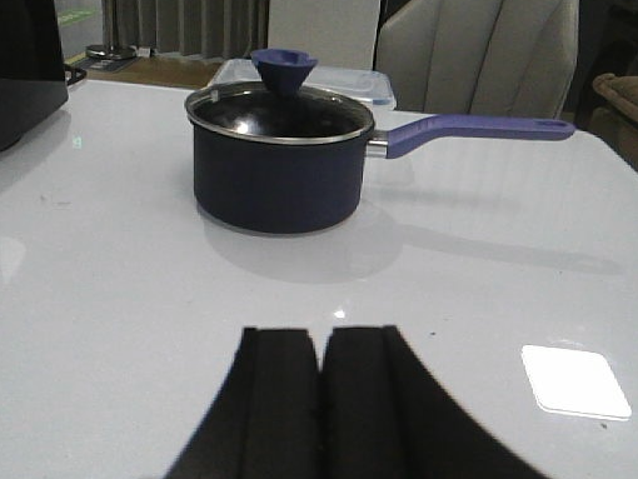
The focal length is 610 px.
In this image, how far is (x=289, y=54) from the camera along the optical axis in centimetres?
55.4

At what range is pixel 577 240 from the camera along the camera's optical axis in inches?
22.79

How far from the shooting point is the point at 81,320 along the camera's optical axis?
0.410 m

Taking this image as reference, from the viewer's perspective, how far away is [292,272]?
48.6 centimetres

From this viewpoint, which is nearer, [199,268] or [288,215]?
[199,268]

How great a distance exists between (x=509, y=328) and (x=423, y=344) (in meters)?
0.071

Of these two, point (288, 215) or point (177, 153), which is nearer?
point (288, 215)

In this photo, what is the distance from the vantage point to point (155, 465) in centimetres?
31.9

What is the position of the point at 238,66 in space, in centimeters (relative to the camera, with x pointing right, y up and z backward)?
(-9.3, 19.9, -70.2)

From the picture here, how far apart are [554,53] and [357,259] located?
1.070 meters

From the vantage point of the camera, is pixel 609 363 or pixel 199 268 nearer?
pixel 609 363

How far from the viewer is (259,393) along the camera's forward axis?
94mm

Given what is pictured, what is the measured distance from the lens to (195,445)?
0.083 m

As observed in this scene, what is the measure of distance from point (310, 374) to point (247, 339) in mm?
15

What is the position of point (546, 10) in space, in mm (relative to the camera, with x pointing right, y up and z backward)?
(523, 528, -1414)

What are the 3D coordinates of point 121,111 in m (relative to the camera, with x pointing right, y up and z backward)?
(-0.244, 0.158, -0.755)

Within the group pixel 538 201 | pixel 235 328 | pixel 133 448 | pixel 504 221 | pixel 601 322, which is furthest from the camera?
pixel 538 201

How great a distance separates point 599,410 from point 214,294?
261 millimetres

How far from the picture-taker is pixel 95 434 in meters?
0.332

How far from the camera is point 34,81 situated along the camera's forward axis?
66.8cm

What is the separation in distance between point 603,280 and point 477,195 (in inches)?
6.47

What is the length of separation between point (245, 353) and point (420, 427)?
3.3cm

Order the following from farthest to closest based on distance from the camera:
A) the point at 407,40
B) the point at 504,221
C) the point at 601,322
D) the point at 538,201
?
the point at 407,40 > the point at 538,201 > the point at 504,221 > the point at 601,322
